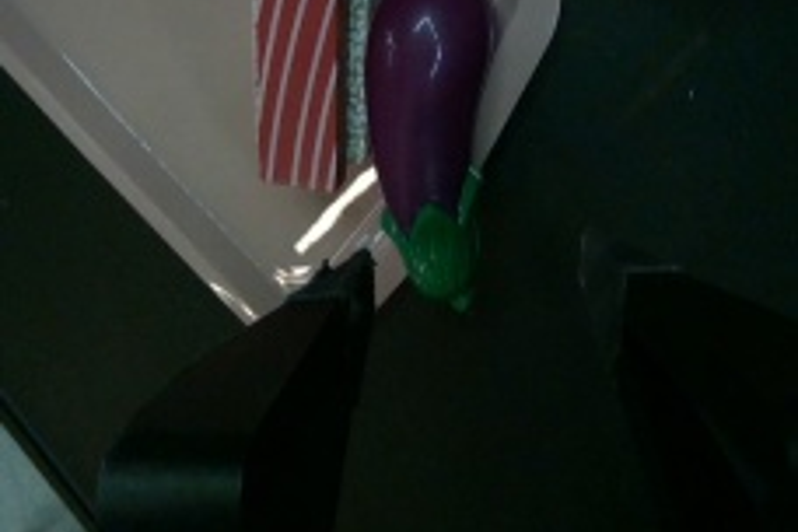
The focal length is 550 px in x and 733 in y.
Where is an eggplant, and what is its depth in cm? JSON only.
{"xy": [435, 26], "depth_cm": 15.9}
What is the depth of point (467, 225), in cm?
16.9
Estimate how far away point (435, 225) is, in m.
0.17
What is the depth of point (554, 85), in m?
0.19
